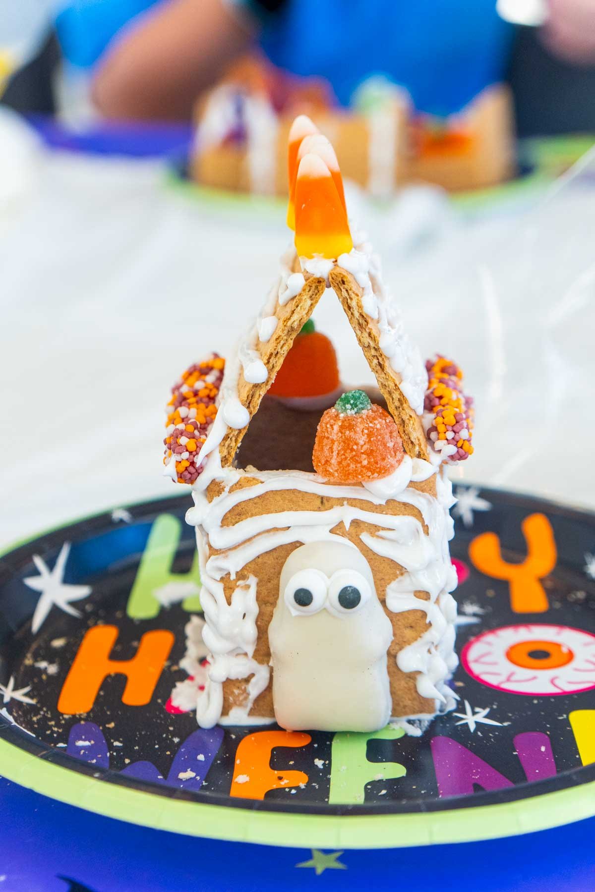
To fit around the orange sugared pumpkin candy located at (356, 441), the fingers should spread 0.8 in.
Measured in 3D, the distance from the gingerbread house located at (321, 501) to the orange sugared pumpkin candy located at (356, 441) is 0.8 in.
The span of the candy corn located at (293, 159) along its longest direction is 1.1 in.
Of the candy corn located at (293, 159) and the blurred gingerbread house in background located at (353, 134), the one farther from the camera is the blurred gingerbread house in background.
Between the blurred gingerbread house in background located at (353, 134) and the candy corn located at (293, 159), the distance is 17.1 in.
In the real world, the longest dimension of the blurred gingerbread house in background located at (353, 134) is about 6.5 in.
